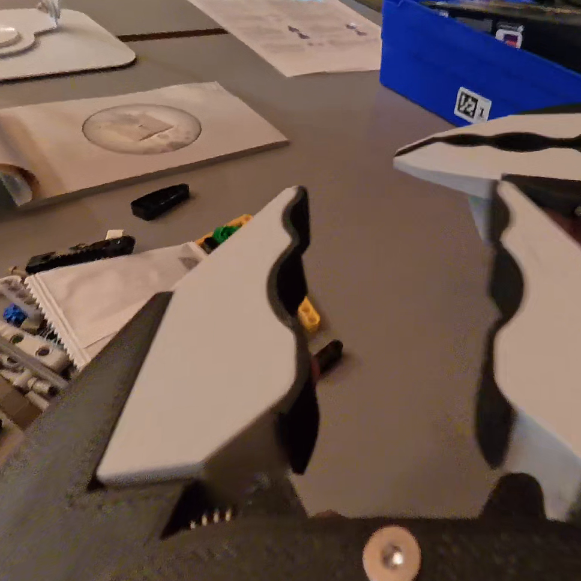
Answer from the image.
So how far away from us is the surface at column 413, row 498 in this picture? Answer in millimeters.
219 millimeters.
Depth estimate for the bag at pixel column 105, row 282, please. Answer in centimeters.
26.8 centimeters.
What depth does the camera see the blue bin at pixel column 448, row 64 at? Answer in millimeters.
438 millimeters.
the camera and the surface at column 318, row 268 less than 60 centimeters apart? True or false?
True.
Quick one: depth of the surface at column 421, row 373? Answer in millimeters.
263 millimeters.
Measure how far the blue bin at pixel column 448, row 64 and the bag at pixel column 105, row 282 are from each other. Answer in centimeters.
37.0 centimeters.
